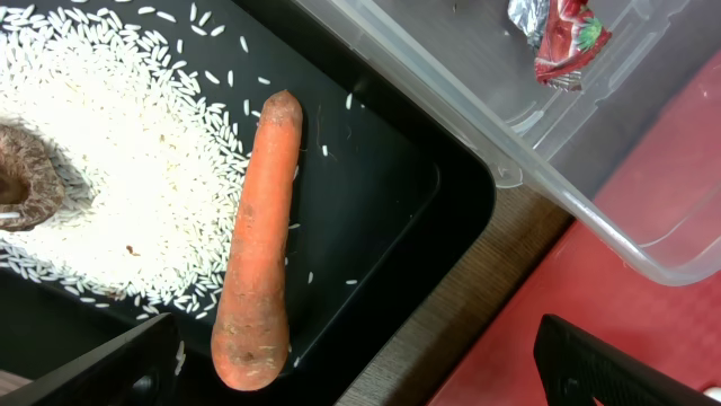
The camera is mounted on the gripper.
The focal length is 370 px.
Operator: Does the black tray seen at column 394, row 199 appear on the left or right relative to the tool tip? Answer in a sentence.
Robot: To bring the tool in line with the black tray, nudge it right.
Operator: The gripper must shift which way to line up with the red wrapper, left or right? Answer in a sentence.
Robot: Relative to my fingers, the red wrapper is on my right.
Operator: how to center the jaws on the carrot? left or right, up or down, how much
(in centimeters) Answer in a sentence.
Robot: The gripper is lined up with the carrot once it moves 5.2 cm left and 6.2 cm down.
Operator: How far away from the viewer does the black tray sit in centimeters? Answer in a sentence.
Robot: From the viewpoint of this photo, the black tray is 19.7 cm away.
